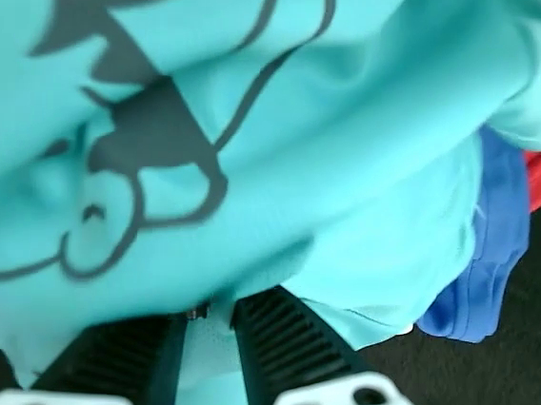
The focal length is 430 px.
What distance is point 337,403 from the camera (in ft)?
0.242

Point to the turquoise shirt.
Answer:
(240, 155)

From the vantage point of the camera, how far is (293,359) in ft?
0.286

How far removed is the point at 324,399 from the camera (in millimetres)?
74

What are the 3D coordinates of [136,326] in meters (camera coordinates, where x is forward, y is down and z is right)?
(0.097, 0.028, -0.030)

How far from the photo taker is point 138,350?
9.0 cm

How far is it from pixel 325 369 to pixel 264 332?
1.7cm

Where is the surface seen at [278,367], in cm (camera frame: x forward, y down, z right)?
(8.6, 3.3, 0.2)

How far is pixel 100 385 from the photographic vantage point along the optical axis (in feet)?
0.260

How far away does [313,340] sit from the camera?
92mm

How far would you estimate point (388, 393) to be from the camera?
7.6 centimetres

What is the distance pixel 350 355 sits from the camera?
0.088m
